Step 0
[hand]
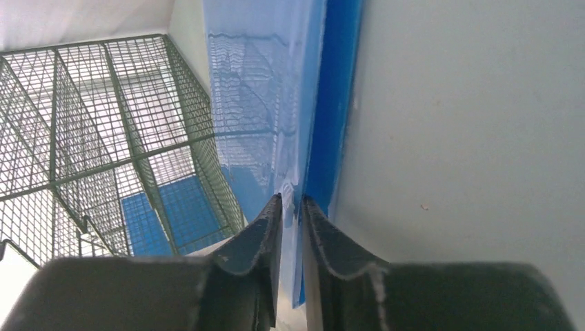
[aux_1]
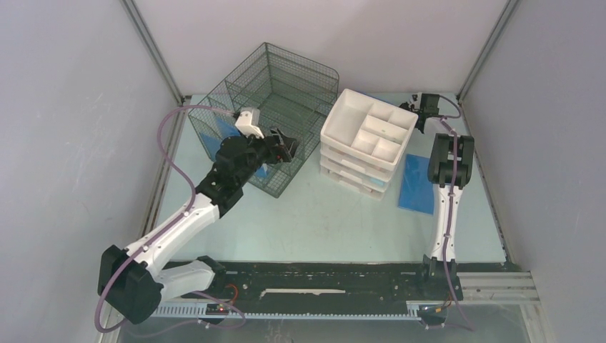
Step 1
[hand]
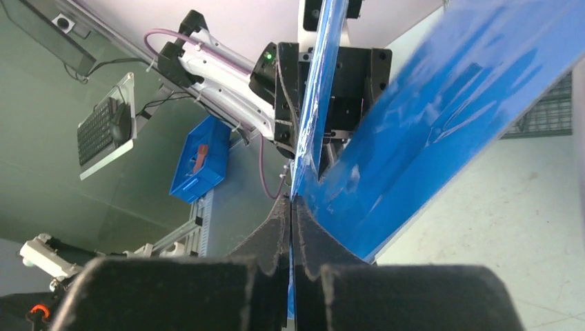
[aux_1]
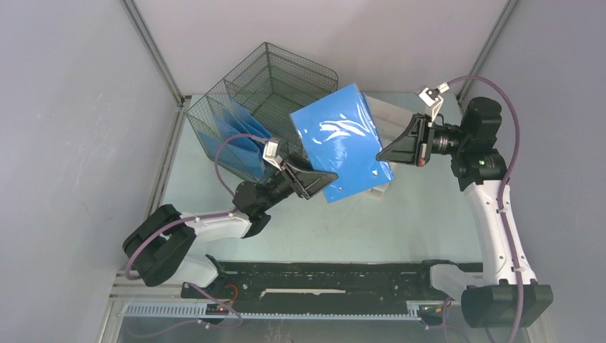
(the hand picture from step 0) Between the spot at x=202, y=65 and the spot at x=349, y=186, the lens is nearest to the spot at x=349, y=186.
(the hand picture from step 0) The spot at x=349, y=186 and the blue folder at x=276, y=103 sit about 0.06 meters from each other.
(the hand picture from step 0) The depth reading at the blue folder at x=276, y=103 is 0.15 meters.
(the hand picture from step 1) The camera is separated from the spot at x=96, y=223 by 1.68 meters.
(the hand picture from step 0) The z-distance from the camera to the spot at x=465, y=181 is 0.08 meters.
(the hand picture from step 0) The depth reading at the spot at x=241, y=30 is 0.16 meters.
